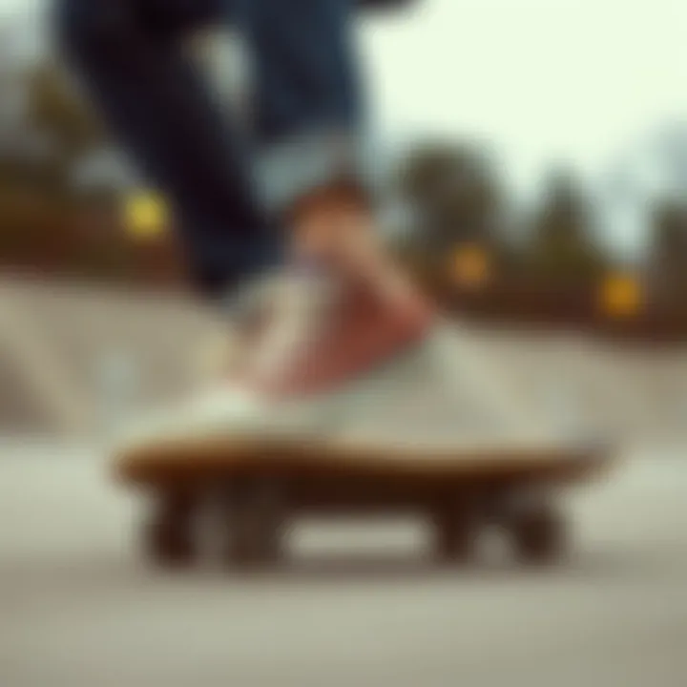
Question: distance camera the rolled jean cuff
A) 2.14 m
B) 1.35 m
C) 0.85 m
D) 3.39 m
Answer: D) 3.39 m

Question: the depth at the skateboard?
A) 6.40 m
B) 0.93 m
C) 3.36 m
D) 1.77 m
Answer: C) 3.36 m

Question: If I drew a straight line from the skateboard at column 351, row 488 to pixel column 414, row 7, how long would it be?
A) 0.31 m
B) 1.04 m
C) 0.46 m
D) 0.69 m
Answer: D) 0.69 m

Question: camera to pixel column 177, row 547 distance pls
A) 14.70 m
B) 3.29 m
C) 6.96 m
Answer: B) 3.29 m

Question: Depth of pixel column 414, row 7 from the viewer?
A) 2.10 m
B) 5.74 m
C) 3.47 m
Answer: C) 3.47 m

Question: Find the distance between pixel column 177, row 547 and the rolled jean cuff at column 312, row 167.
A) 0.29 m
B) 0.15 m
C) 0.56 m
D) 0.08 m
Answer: C) 0.56 m

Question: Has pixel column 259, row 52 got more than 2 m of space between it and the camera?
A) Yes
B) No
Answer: A) Yes

